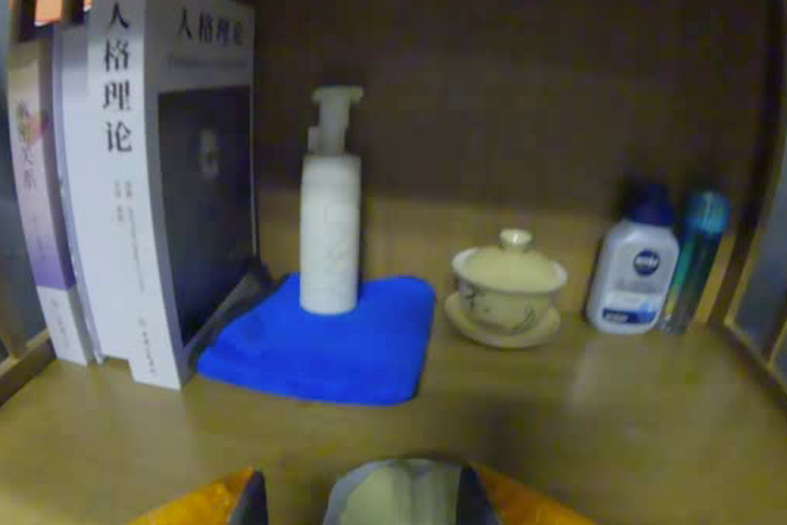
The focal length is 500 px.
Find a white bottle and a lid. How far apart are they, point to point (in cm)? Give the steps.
White bottle: pixel (642, 250), depth: about 35.0 cm
Lid: pixel (503, 266), depth: about 34.3 cm
Offset in the image plane: about 11.9 cm
Depth offset = 35.0 - 34.3 = 0.7 cm
Straight-line distance = sqrt(offset in the image plane^2 + depth offset^2) = sqrt(11.9^2 + 0.7^2) = 11.9 cm
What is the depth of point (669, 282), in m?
0.365
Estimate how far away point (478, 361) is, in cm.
34.1
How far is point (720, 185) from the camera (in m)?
0.349
